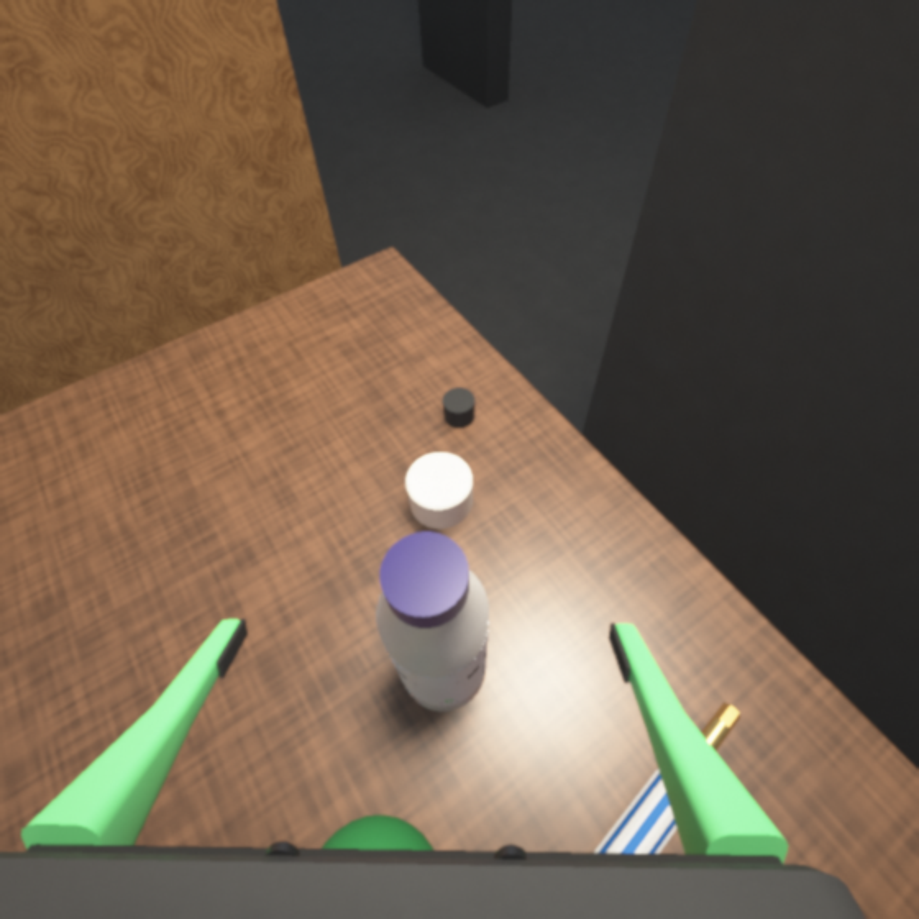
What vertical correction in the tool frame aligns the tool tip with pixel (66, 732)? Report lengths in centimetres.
down: 13.9 cm
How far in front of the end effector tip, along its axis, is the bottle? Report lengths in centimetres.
3.5 cm
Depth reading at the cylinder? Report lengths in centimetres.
32.2 cm
